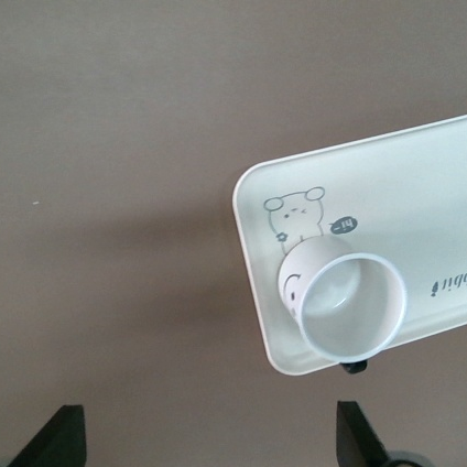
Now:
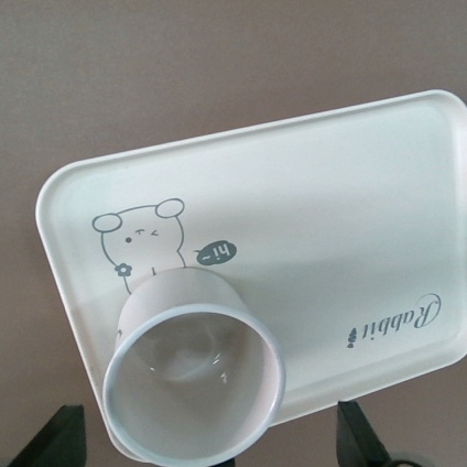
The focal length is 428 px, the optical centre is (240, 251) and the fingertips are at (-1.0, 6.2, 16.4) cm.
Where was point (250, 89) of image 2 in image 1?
[371, 111]
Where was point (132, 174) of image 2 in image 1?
[292, 170]
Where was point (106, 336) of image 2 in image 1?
[267, 284]
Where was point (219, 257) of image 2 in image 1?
[345, 228]
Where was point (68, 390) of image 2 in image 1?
[238, 323]
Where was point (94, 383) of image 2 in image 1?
[260, 316]
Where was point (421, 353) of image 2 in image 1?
out of view
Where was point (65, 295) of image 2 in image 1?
[247, 254]
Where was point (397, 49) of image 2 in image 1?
out of view
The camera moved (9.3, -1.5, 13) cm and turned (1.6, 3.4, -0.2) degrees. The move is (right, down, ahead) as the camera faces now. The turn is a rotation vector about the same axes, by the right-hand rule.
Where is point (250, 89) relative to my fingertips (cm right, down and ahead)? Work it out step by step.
In image 1: (371, 111)
Lens distortion: small
Without the rotation = (371, 111) rotated by (-1.6, -3.4, 0.2) degrees = (343, 127)
Parallax in x = 343 - 250 = 93 px
Pixels from centre = 343 - 240 = 103 px
Depth = (focal length · move right - pixels from centre · move ahead) / parallax = (428 · 9.3 - 103 · 13) / 93 = (3980.4 - 1339) / 93 = 2641.4 / 93 = 28.4 cm
Right of the camera = (x - centre x) · depth / focal length = (250 - 240) · 28.4 / 428 = 0.7 cm
Down from the camera = (y - centre y) · depth / focal length = (89 - 251) · 28.4 / 428 = -10.7 cm
Offset = (right, down, depth) - fingertips = (0.7, -10.7, 28.4) - (-1.0, 6.2, 16.4) = (1.7, -16.9, 12.0) cm
Between the fingers? no
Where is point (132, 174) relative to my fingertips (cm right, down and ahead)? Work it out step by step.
In image 1: (292, 170)
Lens distortion: small
Without the rotation = (292, 170) rotated by (-1.6, -3.4, 0.2) degrees = (266, 183)
Parallax in x = 266 - 132 = 134 px
Pixels from centre = 266 - 240 = 26 px
Depth = (focal length · move right - pixels from centre · move ahead) / parallax = (428 · 9.3 - 26 · 13) / 134 = (3980.4 - 338) / 134 = 3642.4 / 134 = 27.2 cm
Right of the camera = (x - centre x) · depth / focal length = (132 - 240) · 27.2 / 428 = -6.9 cm
Down from the camera = (y - centre y) · depth / focal length = (174 - 251) · 27.2 / 428 = -4.9 cm
Offset = (right, down, depth) - fingertips = (-6.9, -4.9, 27.2) - (-1.0, 6.2, 16.4) = (-5.9, -11.1, 10.8) cm
Between the fingers? no
